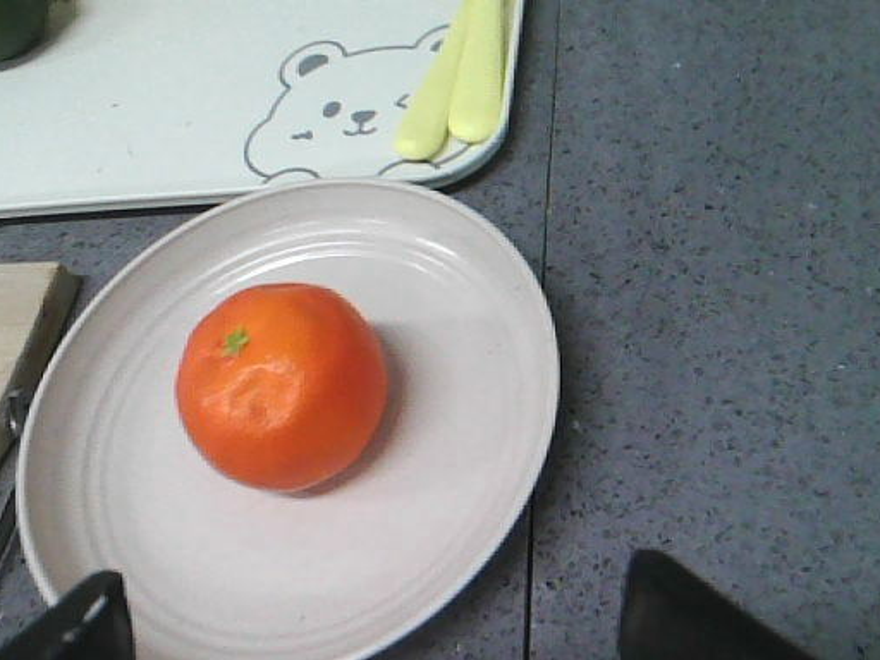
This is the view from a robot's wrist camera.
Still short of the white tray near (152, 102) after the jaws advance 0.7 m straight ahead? No
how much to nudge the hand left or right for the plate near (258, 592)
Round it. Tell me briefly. From here, 0.04 m left.
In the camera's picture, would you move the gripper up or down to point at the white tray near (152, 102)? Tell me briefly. Up in the wrist-cam view.
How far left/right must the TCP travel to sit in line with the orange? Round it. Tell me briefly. Probably 0.03 m left.
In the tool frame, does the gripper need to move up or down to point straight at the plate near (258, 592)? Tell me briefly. Move the gripper down.
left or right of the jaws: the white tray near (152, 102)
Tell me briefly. The answer is left.
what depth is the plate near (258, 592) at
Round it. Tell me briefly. 0.28 m, roughly.
